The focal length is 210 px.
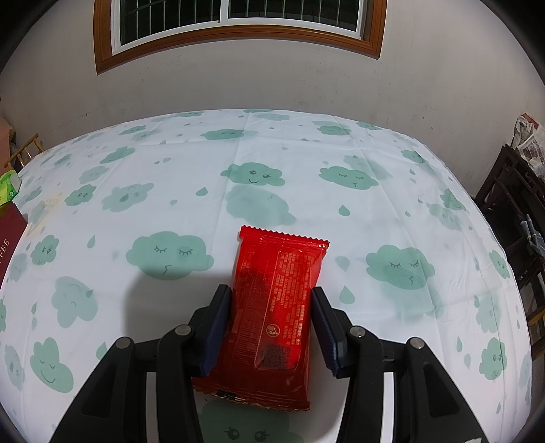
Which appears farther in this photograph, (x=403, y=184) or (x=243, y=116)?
(x=243, y=116)

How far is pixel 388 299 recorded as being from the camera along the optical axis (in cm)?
12.6

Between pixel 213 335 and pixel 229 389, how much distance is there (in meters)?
0.033

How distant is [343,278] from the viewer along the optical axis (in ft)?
0.451

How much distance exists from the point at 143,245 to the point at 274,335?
122 mm

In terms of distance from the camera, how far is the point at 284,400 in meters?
0.076

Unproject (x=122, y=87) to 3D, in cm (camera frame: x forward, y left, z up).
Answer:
(73.0, 81.5, 82.8)

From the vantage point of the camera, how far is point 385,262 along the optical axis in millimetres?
147

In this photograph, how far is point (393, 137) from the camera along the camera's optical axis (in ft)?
1.116

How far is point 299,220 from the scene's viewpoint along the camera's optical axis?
0.172 meters

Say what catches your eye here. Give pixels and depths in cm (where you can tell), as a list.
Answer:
- green pack (9, 187)
- red snack packet (276, 307): 10.4 cm
- dark red box (10, 235)
- cloud-print worktop (238, 170): 21.5 cm

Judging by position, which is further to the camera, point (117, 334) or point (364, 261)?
point (364, 261)

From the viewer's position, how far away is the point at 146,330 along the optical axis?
10.6 cm

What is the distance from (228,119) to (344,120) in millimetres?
233

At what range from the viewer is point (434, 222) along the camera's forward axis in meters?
0.183

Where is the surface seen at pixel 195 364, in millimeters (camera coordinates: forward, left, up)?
(61, 26, -46)

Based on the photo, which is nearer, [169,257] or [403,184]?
[169,257]

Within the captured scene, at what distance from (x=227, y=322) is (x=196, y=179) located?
0.512ft
